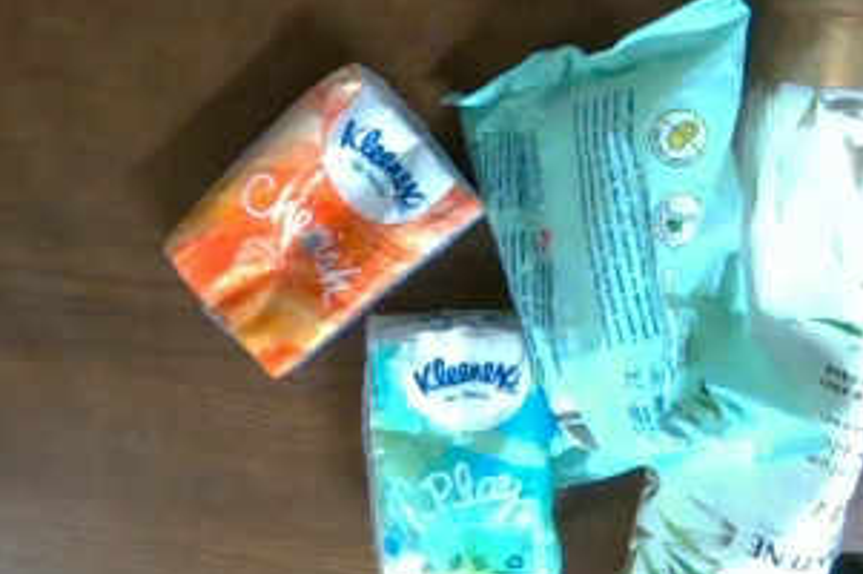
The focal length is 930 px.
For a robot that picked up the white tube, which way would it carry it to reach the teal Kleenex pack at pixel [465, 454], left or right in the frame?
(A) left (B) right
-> A
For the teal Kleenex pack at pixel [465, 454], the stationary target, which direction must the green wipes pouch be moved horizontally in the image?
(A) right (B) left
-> B
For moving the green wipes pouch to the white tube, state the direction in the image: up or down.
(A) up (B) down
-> B
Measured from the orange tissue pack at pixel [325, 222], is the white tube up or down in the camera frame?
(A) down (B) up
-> A
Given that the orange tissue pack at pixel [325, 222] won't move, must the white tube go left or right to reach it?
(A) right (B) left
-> B
